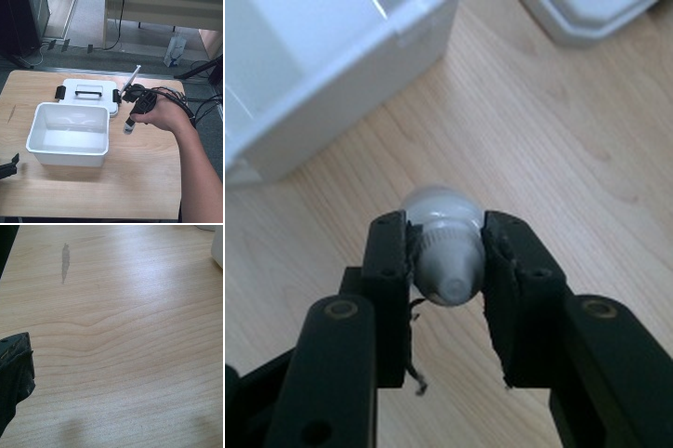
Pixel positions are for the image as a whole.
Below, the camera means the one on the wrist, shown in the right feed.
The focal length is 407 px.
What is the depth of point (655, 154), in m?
0.256
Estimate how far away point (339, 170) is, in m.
0.265
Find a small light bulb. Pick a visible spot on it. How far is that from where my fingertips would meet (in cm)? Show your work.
Where the fingertips would meet: pixel (444, 247), depth ≈ 11.2 cm
Small light bulb: pixel (444, 245), depth ≈ 9.7 cm
Forward = object depth − fingertip depth = 9.7 − 11.2 = -1.5 cm
Right of the fingertips ≈ -0.1 cm
Down from the fingertips ≈ -0.1 cm
Straight-line distance = √(forward² + right² + down²) = √((-1.5)² + (-0.1)² + (-0.1)²) = 1.5 cm
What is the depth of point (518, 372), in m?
0.081
